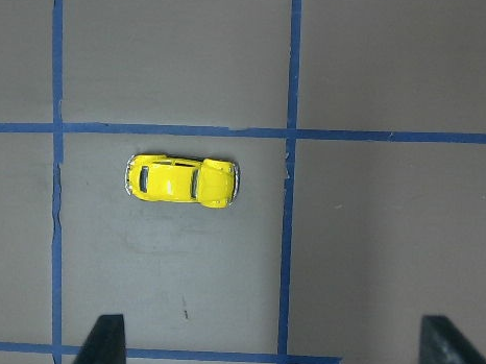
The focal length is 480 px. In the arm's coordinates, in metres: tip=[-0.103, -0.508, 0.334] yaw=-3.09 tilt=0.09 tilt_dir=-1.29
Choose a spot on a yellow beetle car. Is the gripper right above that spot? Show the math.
Yellow beetle car: pixel (155, 177)
Where the gripper would land: (252, 199)
Error right in the image ≈ -0.094 m
Error up in the image ≈ 0.028 m
Image right, in the arm's axes = (cos(yaw), sin(yaw)) = (cos(-3.09), sin(-3.09)) = (-0.999, -0.052)
Image up, in the arm's axes = (-sin(yaw), cos(yaw)) = (0.052, -0.999)
Move = error right × image right + error up × image up = -0.094 × (-0.999, -0.052) + 0.028 × (0.052, -0.999) = (0.095, -0.023) m
New position = tip + move = (-0.103, -0.508) + (0.095, -0.023) = (-0.008, -0.531) m
Distance to move = √(0.095² + (-0.023)²) = 0.098 m
Lined up (within 0.02 m)? 0.098 ≥ 0.02, so no
